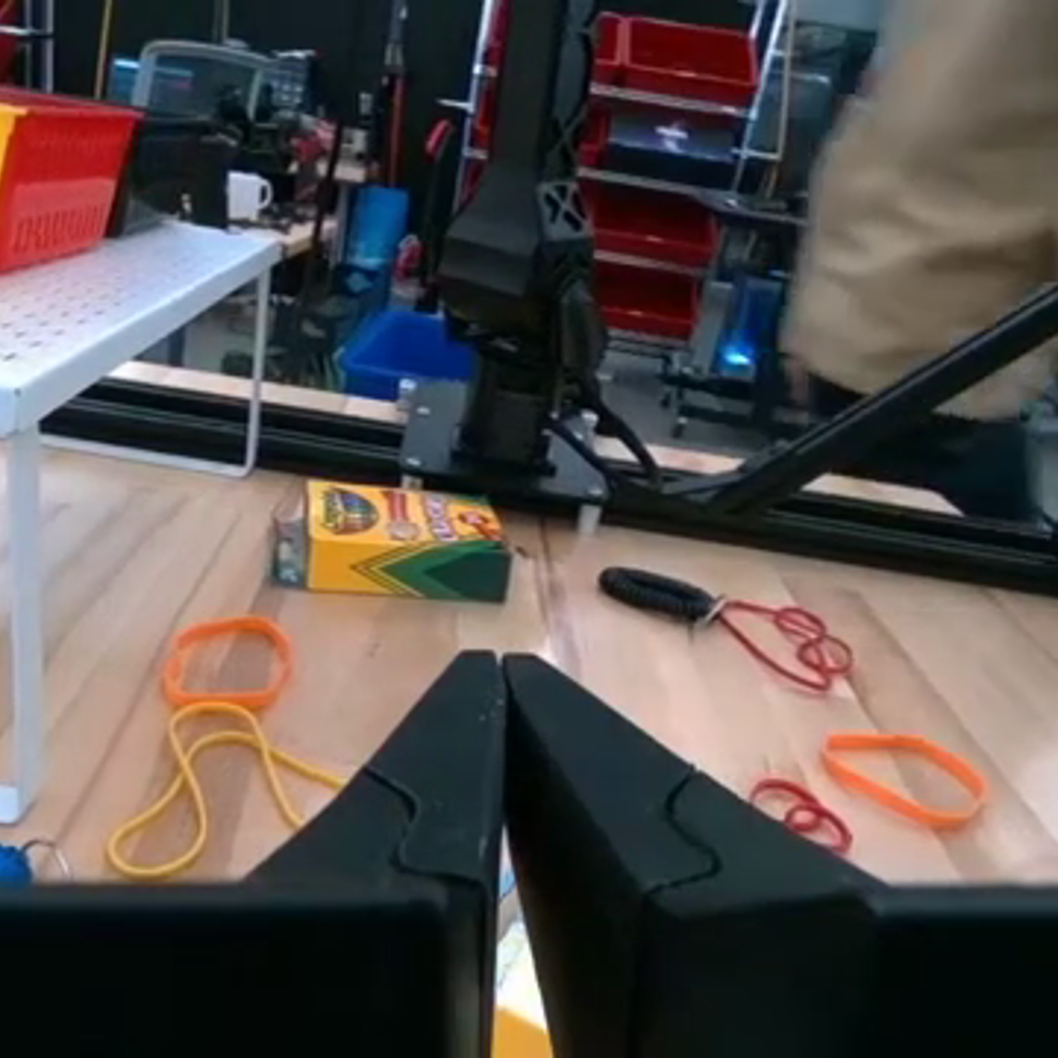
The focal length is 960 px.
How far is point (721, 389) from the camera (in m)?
3.58
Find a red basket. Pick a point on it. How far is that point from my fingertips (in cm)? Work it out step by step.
Where the fingertips would meet: at (504, 704), depth ~ 11.0 cm
Red basket: at (686, 60), depth ~ 360.8 cm
Forward = object depth - fingertip depth = 360.8 - 11.0 = 349.8 cm
Right of the fingertips ~ 102.0 cm
Down from the fingertips ~ -183.8 cm
Distance = sqrt(forward**2 + right**2 + down**2) = sqrt(349.8**2 + 102.0**2 + (-183.8)**2) = 408.1 cm
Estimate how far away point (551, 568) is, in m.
0.51
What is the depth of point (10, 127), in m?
0.29
